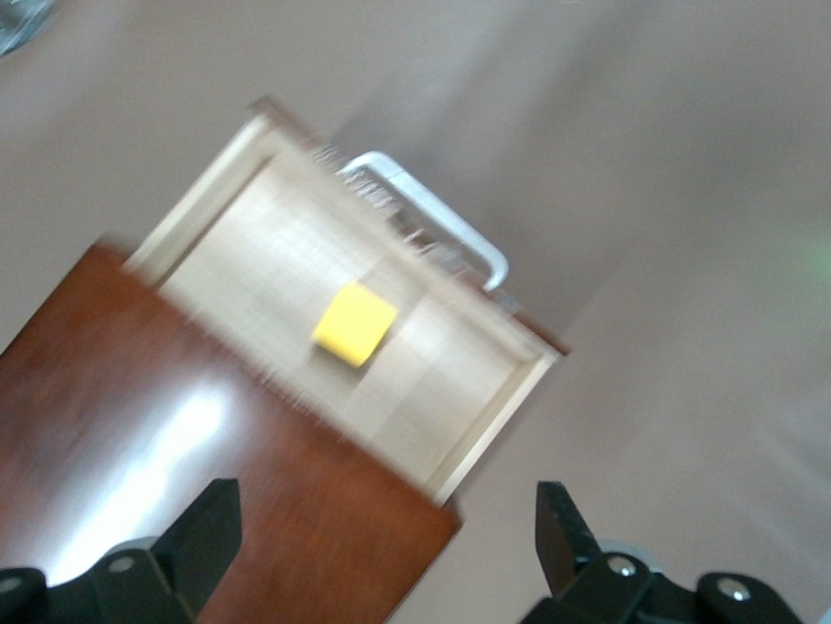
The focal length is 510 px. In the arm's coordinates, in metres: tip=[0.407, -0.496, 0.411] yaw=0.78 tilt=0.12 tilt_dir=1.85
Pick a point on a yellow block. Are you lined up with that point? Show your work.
Yellow block: pixel (359, 317)
Spot straight below the gripper: (391, 389)
Offset right in the picture: about -0.027 m
Offset up in the picture: about 0.068 m
Picture right, in the arm's axes = (cos(yaw), sin(yaw)) = (cos(0.78), sin(0.78)) = (0.711, 0.703)
Picture up, in the arm's axes = (-sin(yaw), cos(yaw)) = (-0.703, 0.711)
Move = offset right * picture right + offset up * picture up = -0.027 * (0.711, 0.703) + 0.068 * (-0.703, 0.711) = (-0.067, 0.029) m
Goal = tip + move = (0.407, -0.496) + (-0.067, 0.029) = (0.340, -0.467) m
Distance to move = sqrt((-0.067)^2 + 0.029^2) = 0.073 m
Lined up (within 0.02 m)? 0.073 >= 0.02, so no
